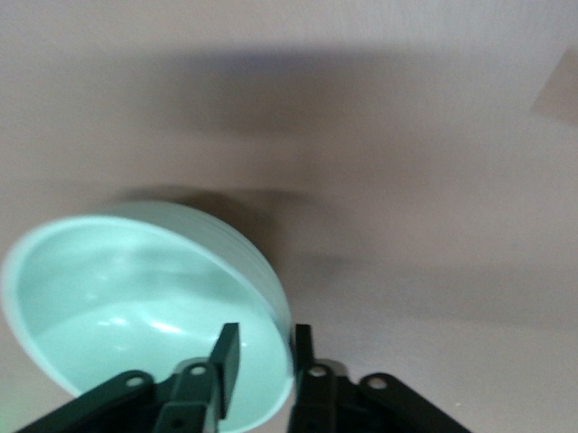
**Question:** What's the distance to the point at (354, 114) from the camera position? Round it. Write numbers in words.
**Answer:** Fifteen centimetres.

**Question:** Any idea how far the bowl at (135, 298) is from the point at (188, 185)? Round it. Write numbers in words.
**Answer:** Eight centimetres.

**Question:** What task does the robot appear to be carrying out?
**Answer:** It appears to be gripping a bowl by its rim to move it.

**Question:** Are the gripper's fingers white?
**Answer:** No, the fingers are black.

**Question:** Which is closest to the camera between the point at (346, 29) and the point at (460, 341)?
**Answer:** The point at (346, 29).

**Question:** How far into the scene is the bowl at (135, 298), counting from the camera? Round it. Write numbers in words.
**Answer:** Twenty centimetres.

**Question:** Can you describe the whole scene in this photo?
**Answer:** A pale mint-green bowl is tilted toward the camera at the lower left, with one side of its rim between two black gripper fingers. Behind it is a plain grey-beige surface with soft, blurry shadows. The picture is slightly out of focus.

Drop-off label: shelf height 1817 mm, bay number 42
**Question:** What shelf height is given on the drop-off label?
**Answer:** The shelf height given is 1817 mm.

